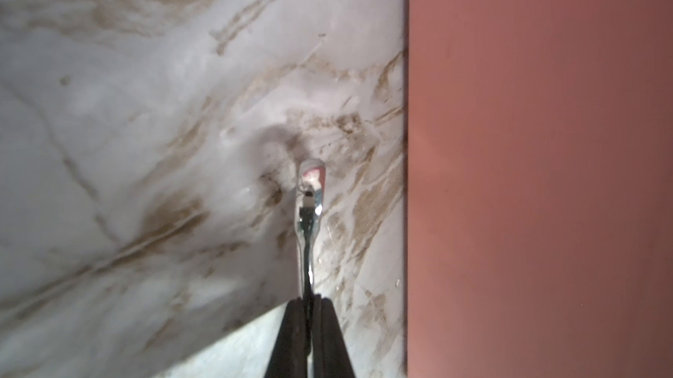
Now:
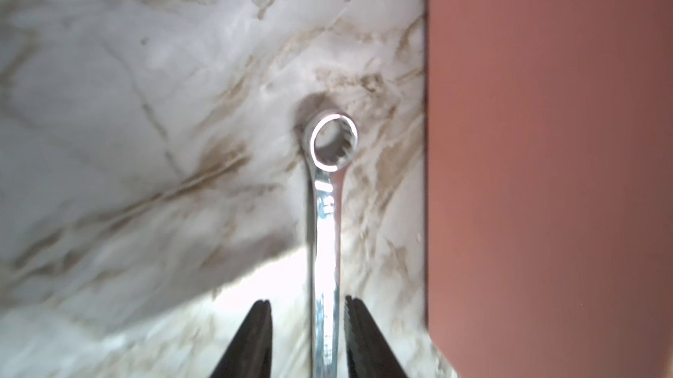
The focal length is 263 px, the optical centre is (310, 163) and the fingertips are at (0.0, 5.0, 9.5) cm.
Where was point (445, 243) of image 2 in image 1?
[427, 292]
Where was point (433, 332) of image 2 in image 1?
out of view
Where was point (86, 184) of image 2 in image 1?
out of view
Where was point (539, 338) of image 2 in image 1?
out of view
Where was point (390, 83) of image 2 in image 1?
[368, 123]
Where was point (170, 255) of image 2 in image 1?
[103, 339]
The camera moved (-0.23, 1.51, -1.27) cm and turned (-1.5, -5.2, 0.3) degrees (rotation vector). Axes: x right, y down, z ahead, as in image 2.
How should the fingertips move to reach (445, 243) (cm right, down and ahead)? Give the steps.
Same point in image 1: (427, 292)
Lens distortion: small
Corrected for the turn = (427, 292) rotated by (1.5, 5.2, -0.3) degrees = (456, 289)
Parallax in y = 289 - 243 = 46 px
Pixels from centre = 289 - 163 = 126 px
Depth = (focal length * move down - pixels from centre * move ahead) / parallax = (263 * 1.51 - 126 * (-1.27)) / 46 = (397.13 - (-160.02)) / 46 = 557.15 / 46 = 12.1 cm
Right of the camera ≈ 6.2 cm
Down from the camera ≈ 3.4 cm
From the fingertips = (right, down, depth) - fingertips = (6.2, 3.4, 12.1) - (0.0, 5.0, 9.5) = (6.2, -1.6, 2.6) cm
Between the fingers? no
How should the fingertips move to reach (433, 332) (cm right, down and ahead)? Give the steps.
Same point in image 1: out of view, so can't triangulate
Depth ≈ 15.0 cm
Right of the camera ≈ 7.1 cm
Down from the camera ≈ 9.0 cm
From the fingertips = (right, down, depth) - fingertips = (7.1, 9.0, 15.0) - (0.0, 5.0, 9.5) = (7.1, 4.0, 5.5) cm
Between the fingers? no
